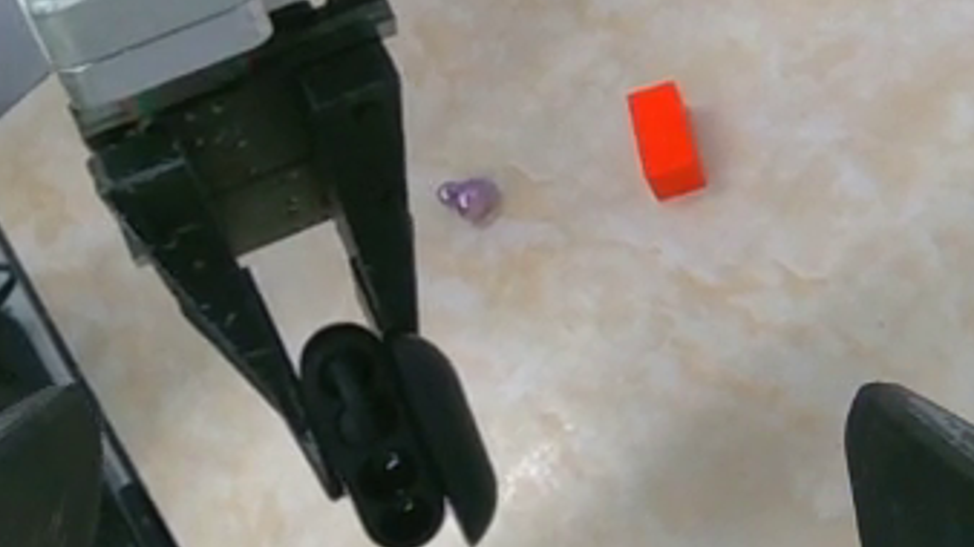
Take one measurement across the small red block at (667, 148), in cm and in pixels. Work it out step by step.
Real span ≈ 5.6 cm
Opposite edges: (649, 86), (680, 194)
Apparent span = √((680 − 649)² + (194 − 86)²) = 112 px
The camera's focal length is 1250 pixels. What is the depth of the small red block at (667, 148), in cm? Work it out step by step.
Distance from the camera = focal length × real span ÷ apparent span = 1250 × 5.6 ÷ 112 = 62.5 cm
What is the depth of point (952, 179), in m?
0.562
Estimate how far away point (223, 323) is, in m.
0.315
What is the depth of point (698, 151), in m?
0.615
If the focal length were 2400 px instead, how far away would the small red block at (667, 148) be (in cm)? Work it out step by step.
Distance from the camera = focal length × real span ÷ apparent span = 2400 × 5.6 ÷ 112 = 120.0 cm
